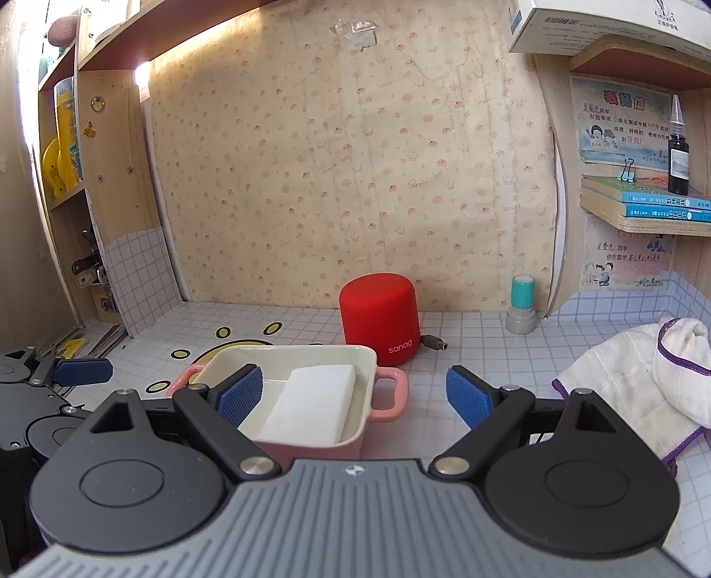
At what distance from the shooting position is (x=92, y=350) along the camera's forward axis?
0.413 metres

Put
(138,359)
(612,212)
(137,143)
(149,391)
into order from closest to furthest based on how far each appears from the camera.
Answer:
1. (612,212)
2. (149,391)
3. (138,359)
4. (137,143)

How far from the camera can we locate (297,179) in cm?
39.5

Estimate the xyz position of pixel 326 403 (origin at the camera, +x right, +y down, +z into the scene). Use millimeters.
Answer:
(-23, 88, 246)

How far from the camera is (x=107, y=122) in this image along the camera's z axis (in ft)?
1.171

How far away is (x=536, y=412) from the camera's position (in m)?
0.081

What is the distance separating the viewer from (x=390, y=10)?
10.78 inches

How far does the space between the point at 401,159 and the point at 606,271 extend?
275 mm

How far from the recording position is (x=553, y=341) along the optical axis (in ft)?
1.040

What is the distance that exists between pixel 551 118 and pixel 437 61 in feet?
0.445

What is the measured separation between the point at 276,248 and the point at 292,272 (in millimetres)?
41

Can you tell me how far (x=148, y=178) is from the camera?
1.500ft

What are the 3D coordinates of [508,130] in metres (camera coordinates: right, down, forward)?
(0.162, -0.170, 0.299)

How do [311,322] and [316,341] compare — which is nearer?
[316,341]

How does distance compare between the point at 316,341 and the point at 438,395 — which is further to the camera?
the point at 316,341

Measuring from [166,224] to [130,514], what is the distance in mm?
564

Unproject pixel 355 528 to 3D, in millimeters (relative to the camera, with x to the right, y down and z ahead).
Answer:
(0, 36, 41)

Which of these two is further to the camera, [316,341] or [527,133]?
[316,341]

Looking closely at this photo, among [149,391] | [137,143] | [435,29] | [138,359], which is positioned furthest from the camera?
[137,143]

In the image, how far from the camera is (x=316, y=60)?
0.322m

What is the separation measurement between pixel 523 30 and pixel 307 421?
34.0cm

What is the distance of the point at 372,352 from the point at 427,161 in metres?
0.216

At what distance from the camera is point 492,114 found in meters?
0.297
